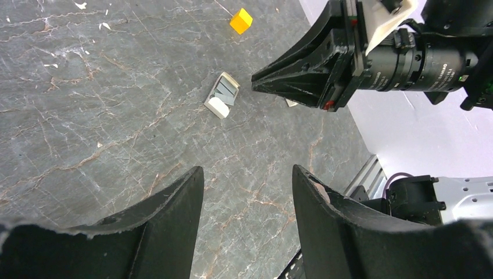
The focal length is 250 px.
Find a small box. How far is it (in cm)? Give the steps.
Location: (240, 23)
Endpoints: (234, 29), (248, 14)
Apparent size = √((248 − 234)² + (29 − 14)²) = 21 px
Physical size ≈ 3.3 cm
Depth = focal length × physical size ÷ apparent size = 250 × 3.3 ÷ 21 = 39.3 cm
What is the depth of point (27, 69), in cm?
19.2
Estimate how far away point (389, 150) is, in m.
0.70
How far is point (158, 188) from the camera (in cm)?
23.5
